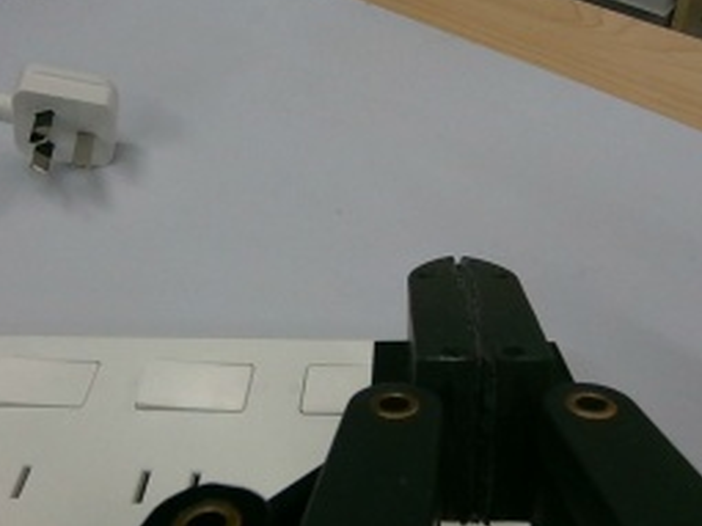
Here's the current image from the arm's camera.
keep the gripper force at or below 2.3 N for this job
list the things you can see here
white plug, white power strip, black gripper, wooden edge
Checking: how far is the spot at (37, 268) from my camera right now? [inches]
9.2in from the camera.
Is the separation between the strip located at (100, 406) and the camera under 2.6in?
nope
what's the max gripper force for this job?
2.3 N
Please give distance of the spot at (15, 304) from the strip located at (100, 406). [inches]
About 3.3in apart.
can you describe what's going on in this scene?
a black gripper with its jaws closed is over a pale surface, partly covering a white panel with slots and rectangular switches. a white three-pin plug lies off to the upper left with its metal prongs showing. a light wooden edge runs across the top right corner.
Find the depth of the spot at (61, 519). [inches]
About 5.7in from the camera.
